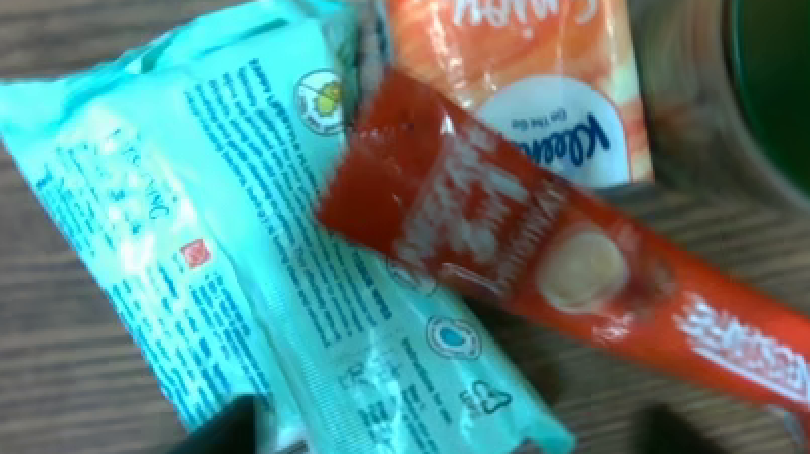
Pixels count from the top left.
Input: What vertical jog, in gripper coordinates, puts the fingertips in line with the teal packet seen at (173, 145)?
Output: up by 0.025 meters
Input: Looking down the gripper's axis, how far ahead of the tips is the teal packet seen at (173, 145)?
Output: about 0.051 meters
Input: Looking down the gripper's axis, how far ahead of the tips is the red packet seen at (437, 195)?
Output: about 0.039 meters
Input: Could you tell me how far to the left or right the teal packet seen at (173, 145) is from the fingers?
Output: left by 0.057 meters
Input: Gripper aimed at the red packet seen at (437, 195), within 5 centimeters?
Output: yes
